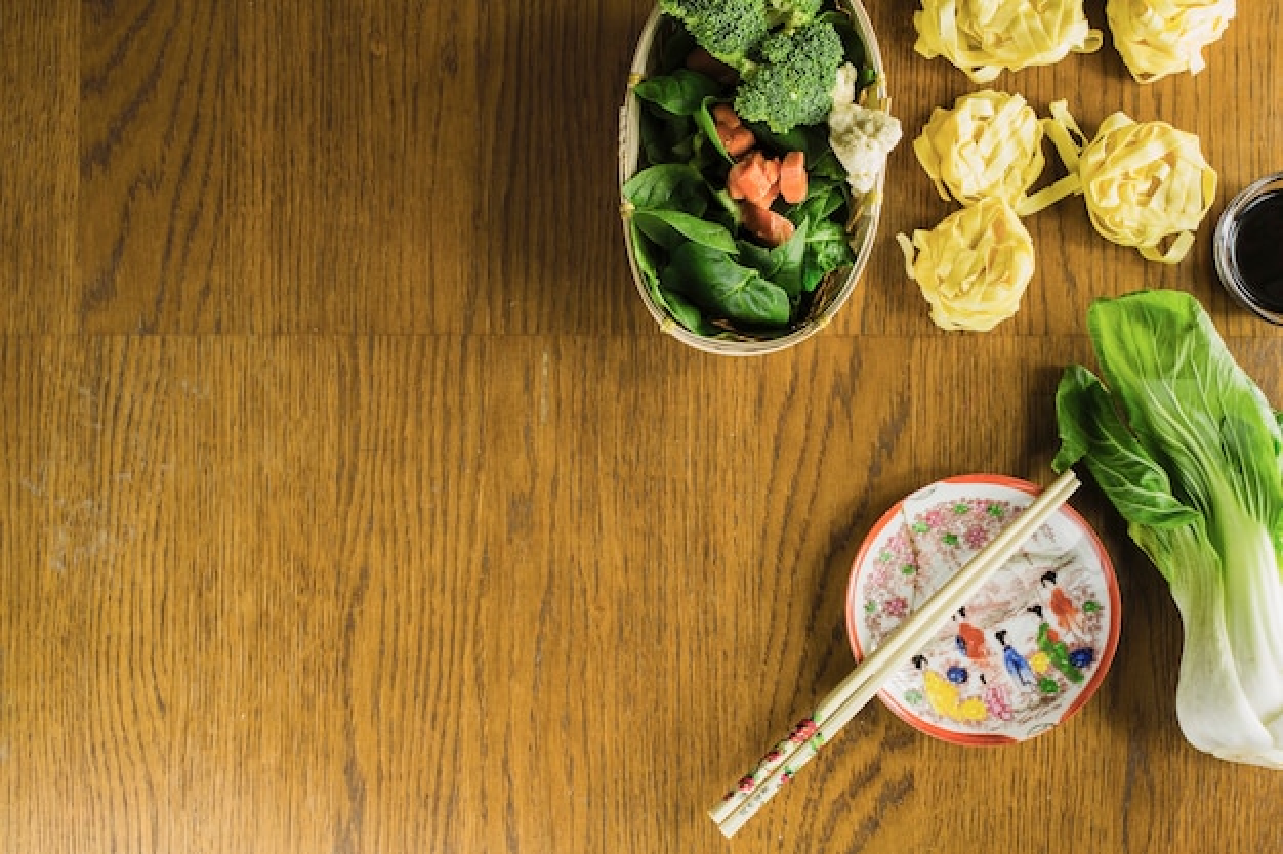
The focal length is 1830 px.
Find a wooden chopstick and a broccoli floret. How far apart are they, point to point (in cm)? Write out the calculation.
Wooden chopstick: at (882, 666), depth: about 81.5 cm
Broccoli floret: at (792, 76), depth: about 75.7 cm
Offset in the image plane: about 25.6 cm
Depth offset = 81.5 - 75.7 = 5.8 cm
Straight-line distance = sqrt(offset in the image plane^2 + depth offset^2) = sqrt(25.6^2 + 5.8^2) = 26.2 cm
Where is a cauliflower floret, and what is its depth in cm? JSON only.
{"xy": [859, 134], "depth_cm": 77.1}
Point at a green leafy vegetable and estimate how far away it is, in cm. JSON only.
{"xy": [726, 285], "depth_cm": 77.6}
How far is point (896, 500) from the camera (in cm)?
84.4
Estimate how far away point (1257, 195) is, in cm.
83.5
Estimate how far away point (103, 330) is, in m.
0.853
